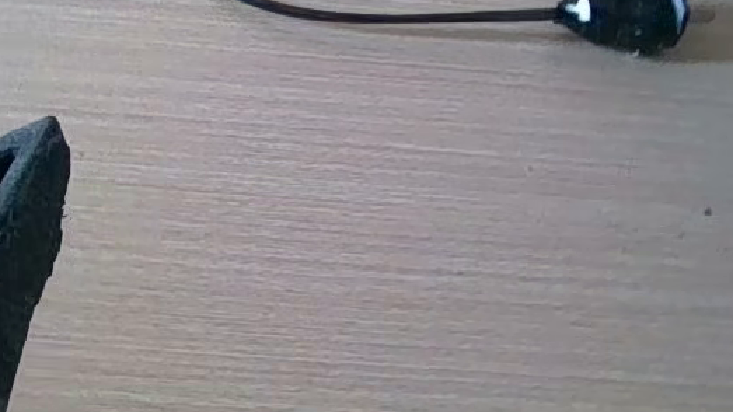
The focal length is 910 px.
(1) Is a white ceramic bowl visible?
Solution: no
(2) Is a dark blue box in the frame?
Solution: no
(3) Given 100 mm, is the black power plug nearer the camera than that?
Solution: no
